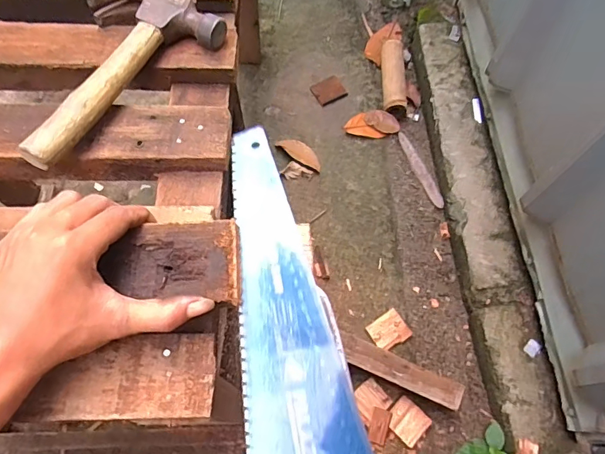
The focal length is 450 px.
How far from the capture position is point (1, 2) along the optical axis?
19.73 inches

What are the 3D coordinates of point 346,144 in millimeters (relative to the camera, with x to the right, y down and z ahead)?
(91, -171, 933)

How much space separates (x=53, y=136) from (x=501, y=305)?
0.68 m

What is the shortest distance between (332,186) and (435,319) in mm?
312

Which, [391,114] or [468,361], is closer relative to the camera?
[468,361]

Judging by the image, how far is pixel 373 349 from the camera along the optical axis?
2.347ft

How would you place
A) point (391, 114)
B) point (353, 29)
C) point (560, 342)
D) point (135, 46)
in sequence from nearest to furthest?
point (135, 46) → point (560, 342) → point (391, 114) → point (353, 29)

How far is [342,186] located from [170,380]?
2.042 feet

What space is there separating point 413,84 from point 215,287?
2.801 ft

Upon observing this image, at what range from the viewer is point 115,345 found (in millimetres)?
330

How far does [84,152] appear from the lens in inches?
15.72

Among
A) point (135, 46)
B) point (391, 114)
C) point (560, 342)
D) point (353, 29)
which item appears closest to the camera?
point (135, 46)

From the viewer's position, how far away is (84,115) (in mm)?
381

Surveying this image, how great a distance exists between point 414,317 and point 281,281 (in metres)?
0.53

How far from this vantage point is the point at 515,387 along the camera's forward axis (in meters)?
0.69

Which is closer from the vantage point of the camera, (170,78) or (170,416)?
(170,416)

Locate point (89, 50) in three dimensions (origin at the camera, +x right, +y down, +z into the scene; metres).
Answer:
(-0.212, -0.176, 0.451)

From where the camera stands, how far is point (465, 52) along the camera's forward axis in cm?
94.5

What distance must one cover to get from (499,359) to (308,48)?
762 mm

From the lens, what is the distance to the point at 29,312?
0.26 m

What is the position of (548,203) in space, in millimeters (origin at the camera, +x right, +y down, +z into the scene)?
(341, -33, 631)

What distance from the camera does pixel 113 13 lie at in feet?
1.48
